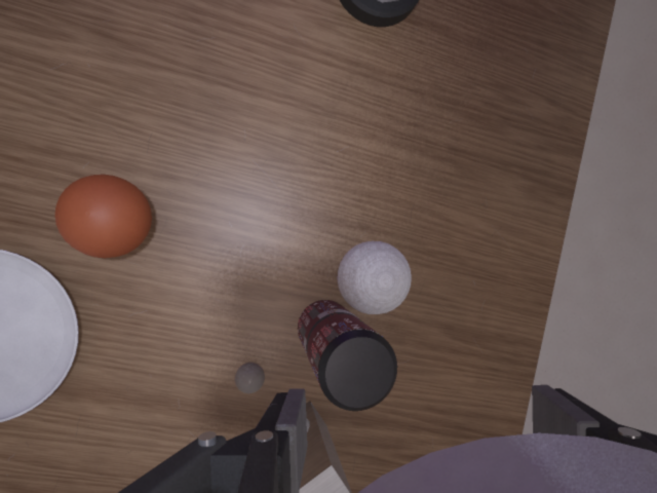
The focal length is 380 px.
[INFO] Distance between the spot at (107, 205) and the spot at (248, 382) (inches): 7.2 inches
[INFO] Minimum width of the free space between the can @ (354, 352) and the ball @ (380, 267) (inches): 0.2 inches
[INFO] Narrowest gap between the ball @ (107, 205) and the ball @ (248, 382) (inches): 5.4 inches
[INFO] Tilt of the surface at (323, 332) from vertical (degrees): 0 degrees
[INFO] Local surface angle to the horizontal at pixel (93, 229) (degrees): 21 degrees
